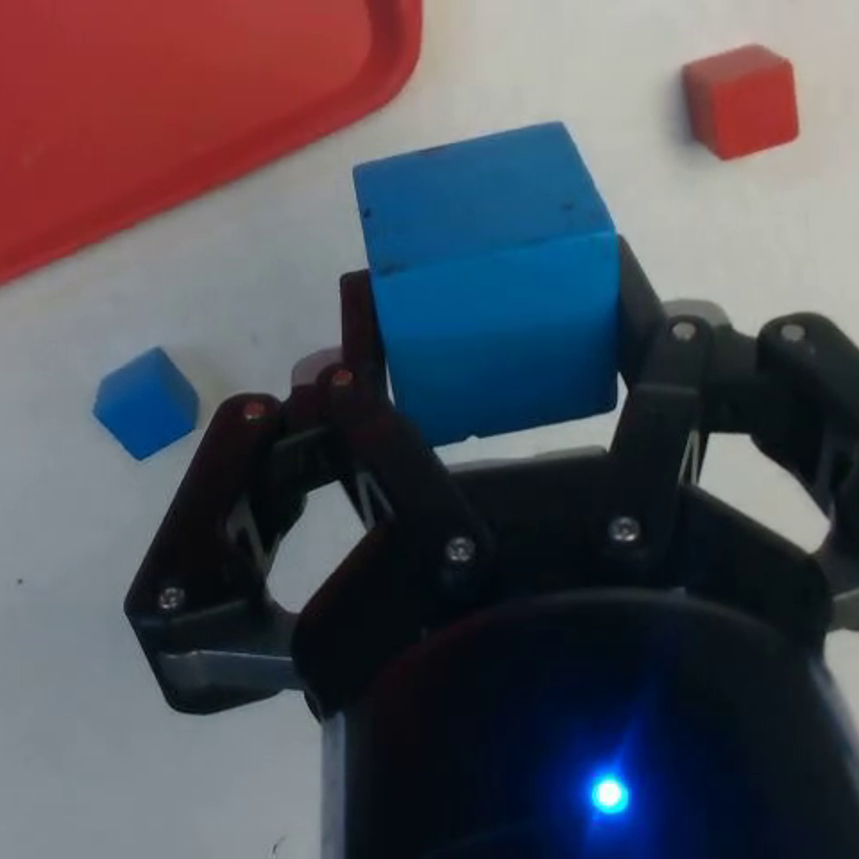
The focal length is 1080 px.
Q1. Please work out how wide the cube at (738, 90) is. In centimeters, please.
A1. About 3.6cm.

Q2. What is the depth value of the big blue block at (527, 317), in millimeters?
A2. Its depth is about 199mm.

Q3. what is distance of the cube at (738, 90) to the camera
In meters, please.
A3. It's roughly 0.372m from the lens.

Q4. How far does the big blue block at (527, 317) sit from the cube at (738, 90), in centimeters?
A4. It's about 22.2cm.

